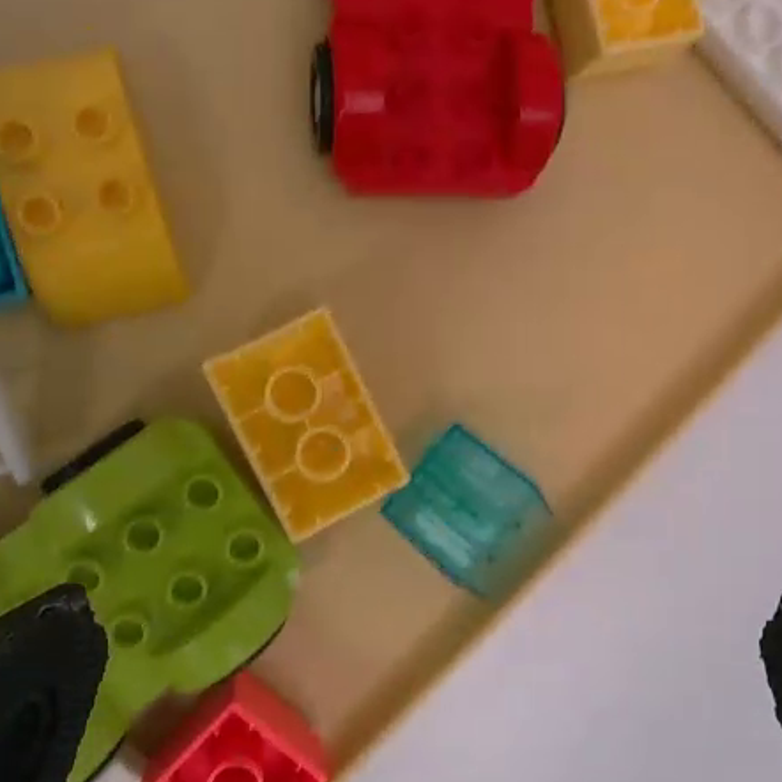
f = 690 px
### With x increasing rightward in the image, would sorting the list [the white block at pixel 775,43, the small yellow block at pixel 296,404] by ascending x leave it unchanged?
No.

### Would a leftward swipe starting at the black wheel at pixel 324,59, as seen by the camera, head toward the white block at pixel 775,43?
No.

